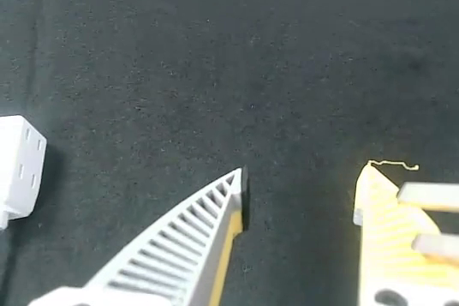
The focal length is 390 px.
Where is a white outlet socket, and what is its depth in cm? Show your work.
Location: (18, 167)
Edges: (23, 117), (23, 217)
Size in pixels = 217 - 117 = 100 px
Physical size: about 5.3 cm
Distance from the camera = focal length * physical size / size in pixels = 390 * 5.3 / 100 = 20.7 cm
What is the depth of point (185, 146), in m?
0.234
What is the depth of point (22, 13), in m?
0.305
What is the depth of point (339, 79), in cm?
26.1
